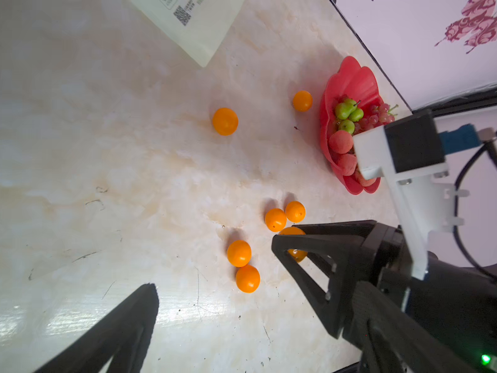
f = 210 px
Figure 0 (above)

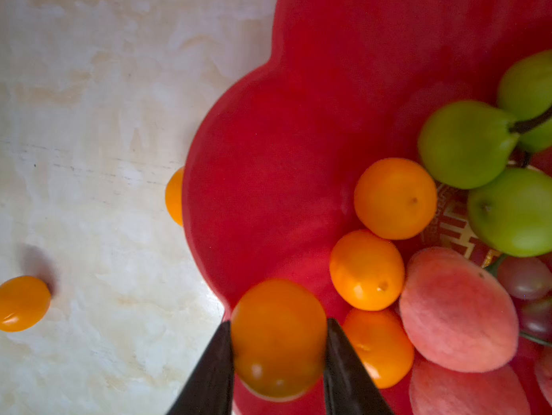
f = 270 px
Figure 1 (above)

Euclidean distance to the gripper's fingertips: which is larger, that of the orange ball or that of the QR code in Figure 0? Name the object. the QR code
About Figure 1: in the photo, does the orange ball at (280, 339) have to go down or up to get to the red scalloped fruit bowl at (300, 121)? up
